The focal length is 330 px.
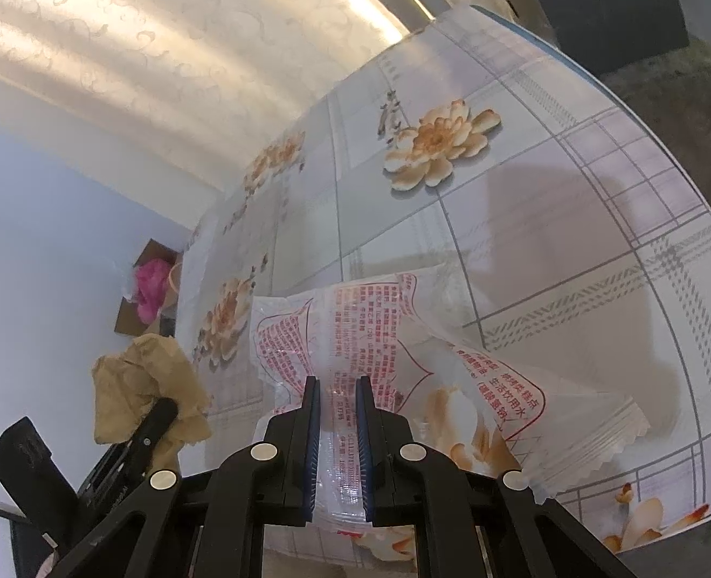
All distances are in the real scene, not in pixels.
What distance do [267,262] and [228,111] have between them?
0.94 metres

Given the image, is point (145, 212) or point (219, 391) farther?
point (145, 212)

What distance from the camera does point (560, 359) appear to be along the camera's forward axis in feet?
0.44

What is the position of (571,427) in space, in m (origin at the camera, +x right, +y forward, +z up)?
(0.099, 0.117, -0.061)

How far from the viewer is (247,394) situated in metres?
0.30

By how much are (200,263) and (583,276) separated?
575 mm

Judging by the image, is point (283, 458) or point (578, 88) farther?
point (578, 88)

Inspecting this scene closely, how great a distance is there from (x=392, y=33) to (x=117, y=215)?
48.09 inches

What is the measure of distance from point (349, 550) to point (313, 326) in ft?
0.51

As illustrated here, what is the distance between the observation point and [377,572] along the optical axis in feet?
0.49

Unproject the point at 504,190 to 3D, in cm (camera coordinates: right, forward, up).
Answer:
(9.7, 19.4, 6.5)

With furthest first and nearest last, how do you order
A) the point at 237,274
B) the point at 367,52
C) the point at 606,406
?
the point at 367,52, the point at 237,274, the point at 606,406

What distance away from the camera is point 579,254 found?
14.6 cm

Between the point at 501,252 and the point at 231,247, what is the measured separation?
15.71 inches

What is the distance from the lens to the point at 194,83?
0.88 m

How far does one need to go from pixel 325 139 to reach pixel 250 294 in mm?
216

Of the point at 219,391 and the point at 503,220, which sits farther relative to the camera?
the point at 219,391

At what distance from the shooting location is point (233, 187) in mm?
591

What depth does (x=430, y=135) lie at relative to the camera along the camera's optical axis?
10.36 inches

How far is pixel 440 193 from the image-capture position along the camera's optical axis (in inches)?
9.14

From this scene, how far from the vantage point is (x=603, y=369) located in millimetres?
118

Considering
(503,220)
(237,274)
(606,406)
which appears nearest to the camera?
(606,406)

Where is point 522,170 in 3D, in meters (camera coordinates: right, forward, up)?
(0.110, 0.189, 0.079)
